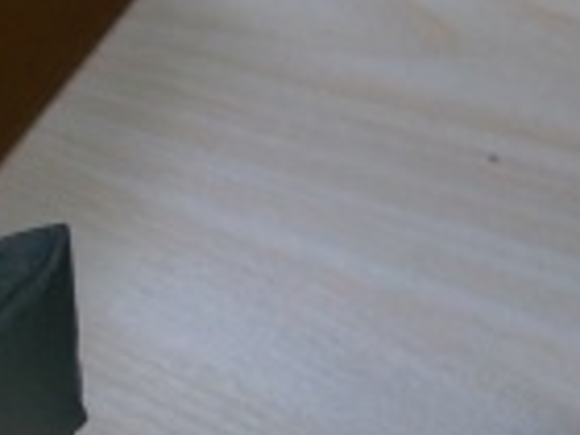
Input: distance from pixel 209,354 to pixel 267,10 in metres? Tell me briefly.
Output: Straight line: 0.072 m.
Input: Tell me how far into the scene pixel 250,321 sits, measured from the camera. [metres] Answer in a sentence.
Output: Pixel 250,321 sits about 0.145 m away.
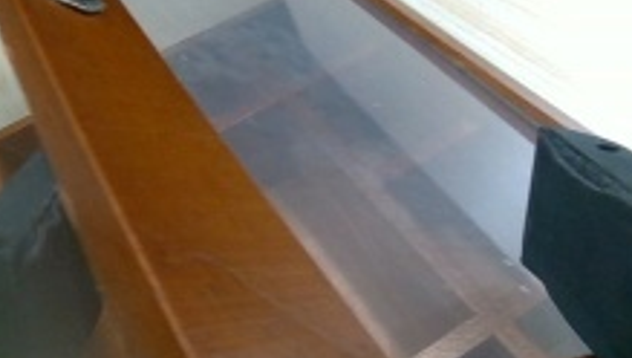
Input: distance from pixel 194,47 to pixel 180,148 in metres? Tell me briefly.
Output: Straight line: 0.098 m.
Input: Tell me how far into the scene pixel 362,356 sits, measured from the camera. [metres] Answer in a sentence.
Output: Pixel 362,356 sits about 0.073 m away.
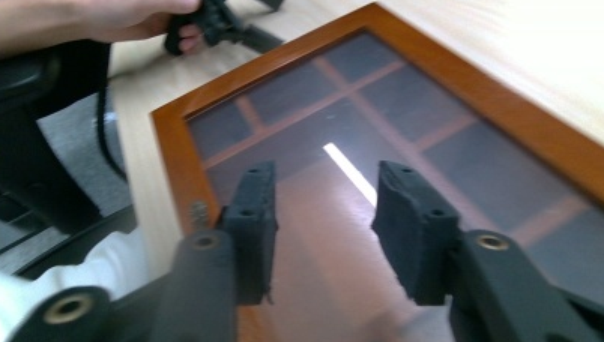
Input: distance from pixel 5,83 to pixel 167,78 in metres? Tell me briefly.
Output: Straight line: 0.144 m.
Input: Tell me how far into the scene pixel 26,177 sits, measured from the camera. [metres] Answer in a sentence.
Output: Pixel 26,177 sits about 0.395 m away.
